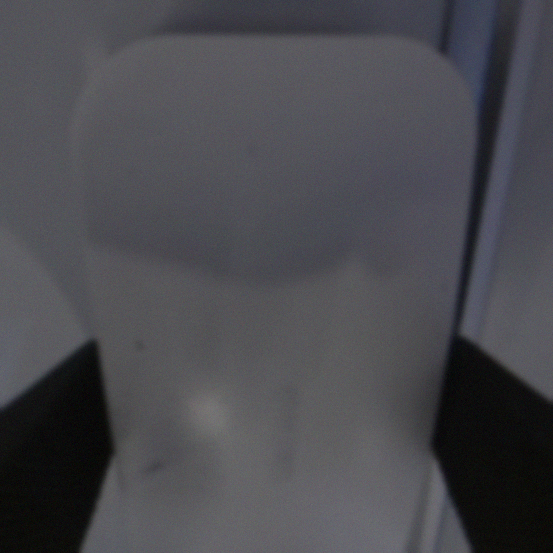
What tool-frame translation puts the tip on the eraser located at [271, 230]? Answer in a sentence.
The move that takes the tool tip to the eraser located at [271, 230], in its own frame, is 1 millimetre left, 38 millimetres up and 13 millimetres back.
